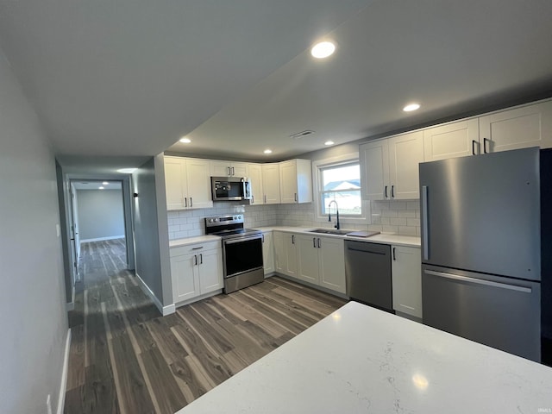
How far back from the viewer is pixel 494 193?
6.42 ft

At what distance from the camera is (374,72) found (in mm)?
1674

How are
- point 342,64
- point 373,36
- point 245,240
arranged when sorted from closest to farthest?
point 373,36 → point 342,64 → point 245,240

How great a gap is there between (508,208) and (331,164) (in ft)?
8.24

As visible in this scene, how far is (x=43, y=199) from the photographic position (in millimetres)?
1730

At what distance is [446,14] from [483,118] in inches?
64.8

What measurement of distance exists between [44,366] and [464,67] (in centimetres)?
329

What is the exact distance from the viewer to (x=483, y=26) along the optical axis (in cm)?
125

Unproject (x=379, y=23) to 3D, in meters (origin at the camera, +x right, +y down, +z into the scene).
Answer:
(0.54, -0.96, 1.21)

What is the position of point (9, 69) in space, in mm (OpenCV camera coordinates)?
(-1159, -597, 1009)

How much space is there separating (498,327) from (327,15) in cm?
265

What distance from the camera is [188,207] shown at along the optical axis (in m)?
3.69

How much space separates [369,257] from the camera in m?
3.02

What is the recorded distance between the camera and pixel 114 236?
10406mm

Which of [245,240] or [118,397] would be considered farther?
[245,240]

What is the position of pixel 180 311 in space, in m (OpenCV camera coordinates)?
(-1.32, 1.45, 3.22)

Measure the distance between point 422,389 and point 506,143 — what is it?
256cm

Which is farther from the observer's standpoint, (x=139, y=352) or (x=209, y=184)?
(x=209, y=184)

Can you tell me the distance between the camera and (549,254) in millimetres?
1779

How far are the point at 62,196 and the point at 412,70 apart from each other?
15.2 feet

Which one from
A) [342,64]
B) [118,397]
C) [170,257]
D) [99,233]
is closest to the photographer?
[342,64]

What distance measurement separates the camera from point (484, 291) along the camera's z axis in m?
2.01
